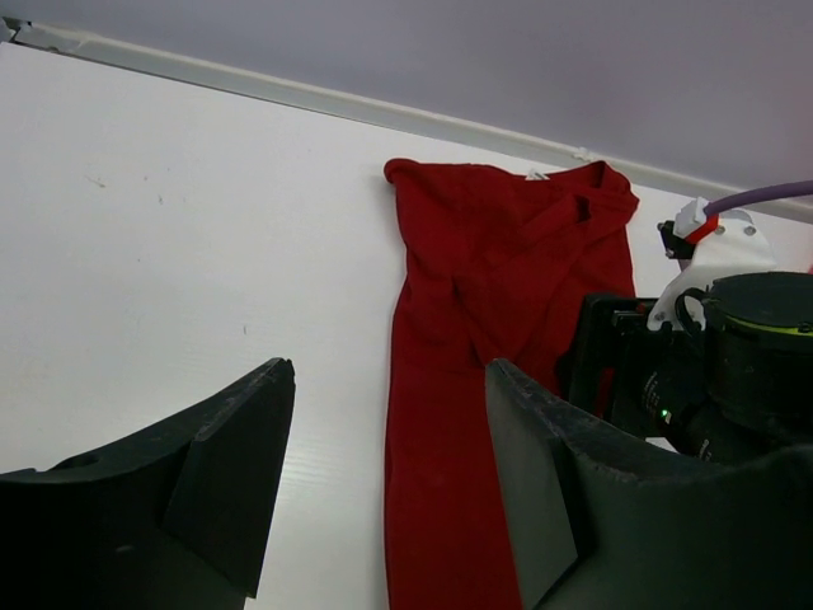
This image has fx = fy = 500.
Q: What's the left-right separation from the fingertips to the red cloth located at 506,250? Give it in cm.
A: It's 9.6 centimeters right.
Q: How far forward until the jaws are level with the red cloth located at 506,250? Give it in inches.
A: The red cloth located at 506,250 is 10.0 inches ahead.
